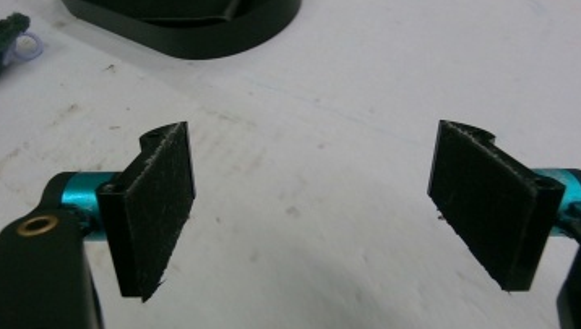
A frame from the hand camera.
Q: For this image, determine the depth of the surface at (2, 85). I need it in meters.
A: 0.308m
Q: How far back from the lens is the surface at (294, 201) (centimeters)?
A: 19.6cm
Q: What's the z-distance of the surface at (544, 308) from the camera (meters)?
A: 0.149m
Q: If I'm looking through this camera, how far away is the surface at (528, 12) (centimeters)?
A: 26.6cm
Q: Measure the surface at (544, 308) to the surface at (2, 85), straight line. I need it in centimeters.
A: 41.8cm
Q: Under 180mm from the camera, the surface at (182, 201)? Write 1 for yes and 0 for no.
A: 1
